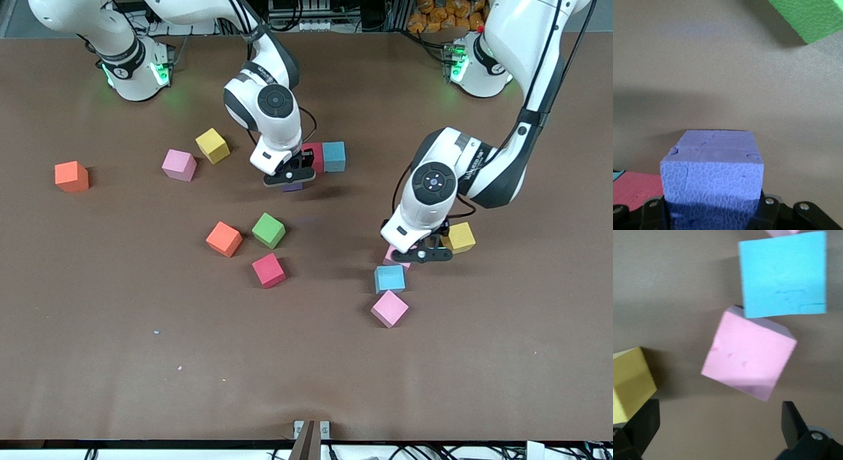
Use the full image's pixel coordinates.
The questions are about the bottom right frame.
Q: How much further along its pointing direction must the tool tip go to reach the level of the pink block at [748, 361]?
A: ~0.013 m
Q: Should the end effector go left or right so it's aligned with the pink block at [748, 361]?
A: right
